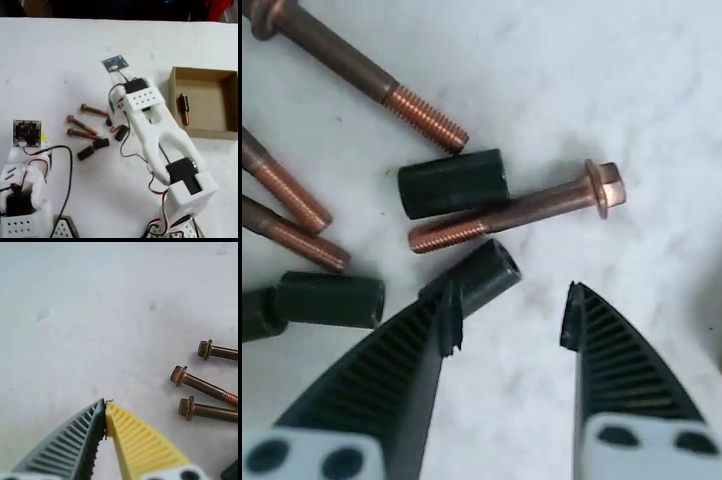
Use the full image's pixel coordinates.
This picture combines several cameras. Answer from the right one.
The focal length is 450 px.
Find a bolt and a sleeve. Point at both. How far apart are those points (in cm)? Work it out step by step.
Bolt: at (520, 206), depth ≈ 14.0 cm
Sleeve: at (453, 183), depth ≈ 13.3 cm
Gap in the image plane ≈ 2.1 cm
Depth gap = 14.0 − 13.3 = 0.7 cm
Total distance = √(gap in the image plane² + depth gap²) = √(2.1² + 0.7²) = 2.2 cm
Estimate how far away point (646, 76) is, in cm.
13.4
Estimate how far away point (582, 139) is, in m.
0.141
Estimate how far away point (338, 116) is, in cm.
14.4
